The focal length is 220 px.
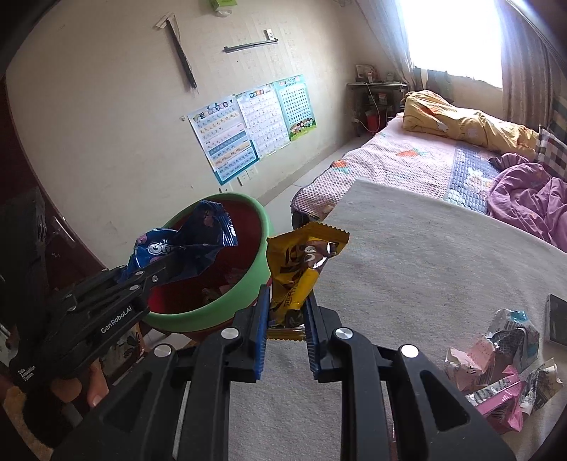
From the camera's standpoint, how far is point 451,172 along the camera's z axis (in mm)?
860

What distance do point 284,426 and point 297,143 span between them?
2055 mm

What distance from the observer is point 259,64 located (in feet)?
4.24

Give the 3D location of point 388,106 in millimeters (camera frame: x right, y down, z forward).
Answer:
(1314, -1659, 2133)

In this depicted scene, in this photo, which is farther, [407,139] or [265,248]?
[407,139]

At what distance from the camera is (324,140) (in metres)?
2.15

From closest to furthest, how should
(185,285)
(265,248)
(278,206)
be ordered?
(265,248)
(185,285)
(278,206)

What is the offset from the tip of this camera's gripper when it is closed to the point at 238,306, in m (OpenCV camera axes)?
(-0.051, 0.039, 0.100)

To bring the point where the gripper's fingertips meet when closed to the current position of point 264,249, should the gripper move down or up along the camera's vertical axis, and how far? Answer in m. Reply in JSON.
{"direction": "up", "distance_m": 0.024}

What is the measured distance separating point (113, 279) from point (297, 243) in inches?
6.29

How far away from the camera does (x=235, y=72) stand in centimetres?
121.0

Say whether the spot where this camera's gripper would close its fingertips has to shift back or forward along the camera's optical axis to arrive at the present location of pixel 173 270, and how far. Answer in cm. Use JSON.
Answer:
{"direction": "forward", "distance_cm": 3.6}

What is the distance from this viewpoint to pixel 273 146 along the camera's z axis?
1727 mm

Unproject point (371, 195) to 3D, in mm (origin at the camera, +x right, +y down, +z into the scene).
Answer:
(154, -77, 357)

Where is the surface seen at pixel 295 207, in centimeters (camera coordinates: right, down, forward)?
(5.2, -13.6, 95.4)

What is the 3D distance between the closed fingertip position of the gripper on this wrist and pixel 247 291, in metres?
0.12

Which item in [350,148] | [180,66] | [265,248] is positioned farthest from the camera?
[350,148]

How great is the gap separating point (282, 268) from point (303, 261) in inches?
0.57

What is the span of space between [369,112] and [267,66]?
1.54 m

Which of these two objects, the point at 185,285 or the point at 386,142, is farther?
the point at 386,142

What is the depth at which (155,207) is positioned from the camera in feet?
4.04

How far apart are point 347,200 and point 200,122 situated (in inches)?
51.07

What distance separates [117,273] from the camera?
0.15m

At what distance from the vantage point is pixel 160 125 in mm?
1044

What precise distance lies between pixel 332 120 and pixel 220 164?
1.44m

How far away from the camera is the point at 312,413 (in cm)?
16.0

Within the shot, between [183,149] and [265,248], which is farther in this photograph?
[183,149]
